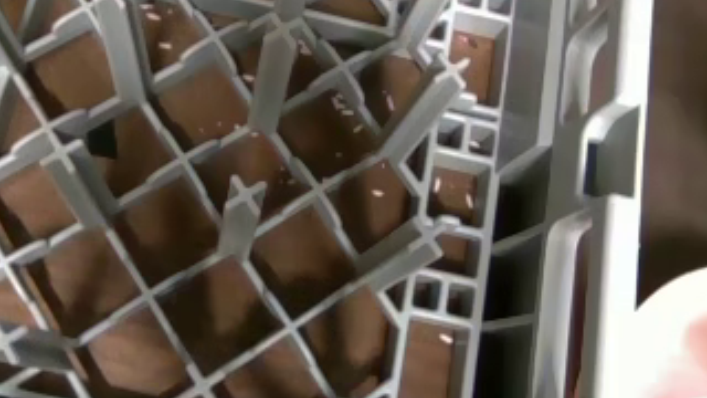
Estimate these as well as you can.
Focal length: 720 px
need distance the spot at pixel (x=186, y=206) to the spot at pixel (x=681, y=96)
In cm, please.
22.9 cm
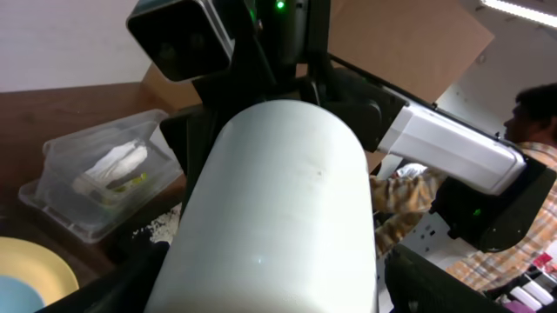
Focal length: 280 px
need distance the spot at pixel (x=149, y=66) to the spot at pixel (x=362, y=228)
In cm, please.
102.7 cm
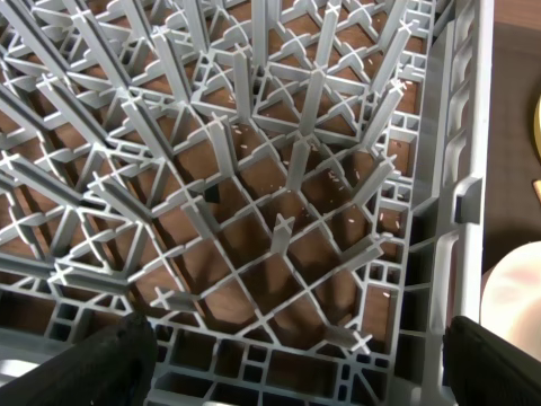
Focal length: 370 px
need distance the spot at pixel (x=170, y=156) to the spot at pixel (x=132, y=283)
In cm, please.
10.3 cm
